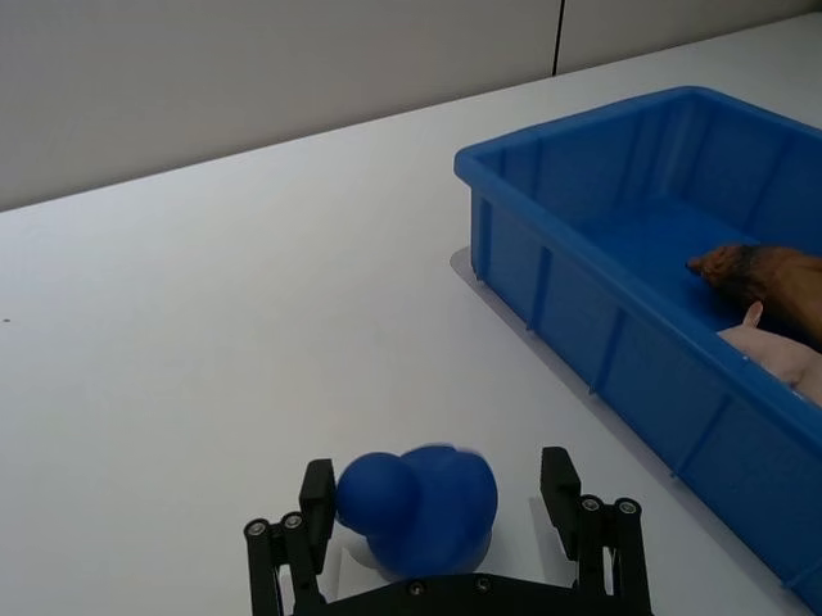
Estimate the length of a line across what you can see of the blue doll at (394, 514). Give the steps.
Actual size ≈ 5.2 cm
Edges: (338, 520), (495, 504)
Size in the image = √((495 - 338)² + (520 - 504)²) = 158 px
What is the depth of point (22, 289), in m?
0.282
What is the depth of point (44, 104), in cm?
33.4
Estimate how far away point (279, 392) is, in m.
0.231
